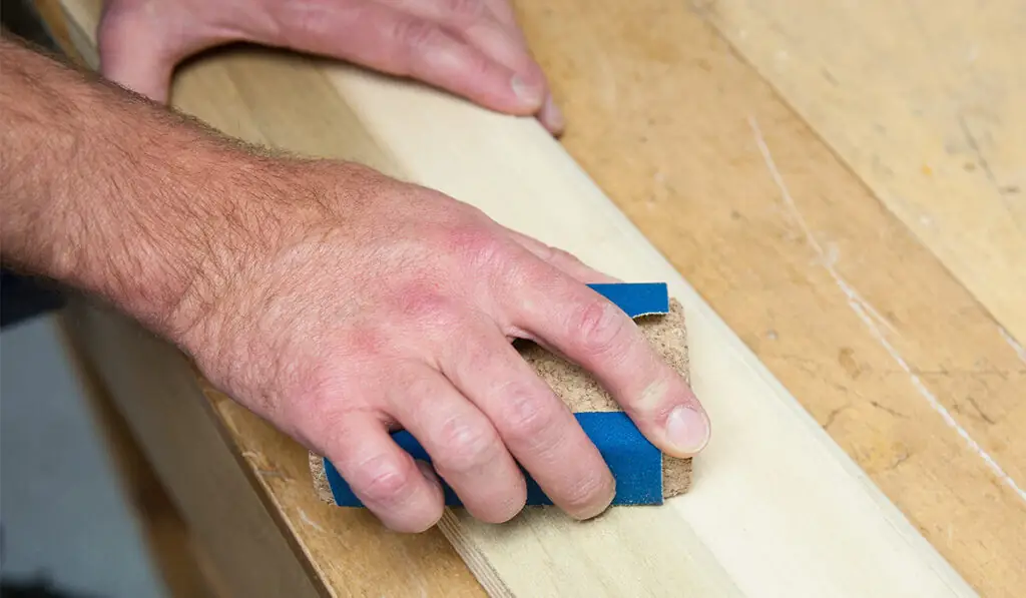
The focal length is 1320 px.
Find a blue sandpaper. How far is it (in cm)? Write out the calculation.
Location: (595, 425)
Edges: (340, 505), (669, 308)
Size in the image = √((669 − 340)² + (505 − 308)²) = 383 px
True size ≈ 11.4 cm
Depth = focal length × true size / size in the image = 1320 × 11.4 / 383 = 39.3 cm
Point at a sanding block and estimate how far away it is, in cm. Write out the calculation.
Location: (587, 407)
Edges: (329, 502), (685, 370)
Size in the image = √((685 − 329)² + (502 − 370)²) = 380 px
True size ≈ 11.5 cm
Depth = focal length × true size / size in the image = 1320 × 11.5 / 380 = 39.9 cm
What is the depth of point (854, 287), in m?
0.464
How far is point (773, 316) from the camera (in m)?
0.461
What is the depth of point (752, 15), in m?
0.521
